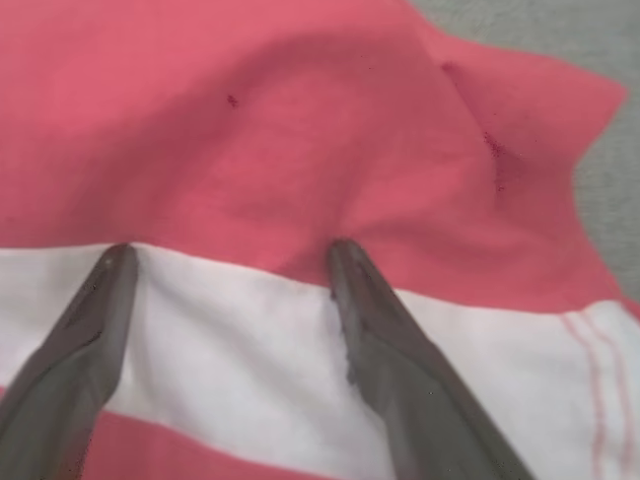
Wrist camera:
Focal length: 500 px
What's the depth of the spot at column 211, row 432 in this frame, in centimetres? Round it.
Roughly 9 cm from the viewpoint.

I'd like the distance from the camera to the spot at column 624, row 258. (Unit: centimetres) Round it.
Roughly 15 cm.

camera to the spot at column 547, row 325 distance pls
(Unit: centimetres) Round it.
Estimated at 11 cm.

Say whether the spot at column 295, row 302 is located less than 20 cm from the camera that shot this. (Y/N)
Y

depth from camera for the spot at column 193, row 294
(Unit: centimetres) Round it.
It's about 10 cm away.

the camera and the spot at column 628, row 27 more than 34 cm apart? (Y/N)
N

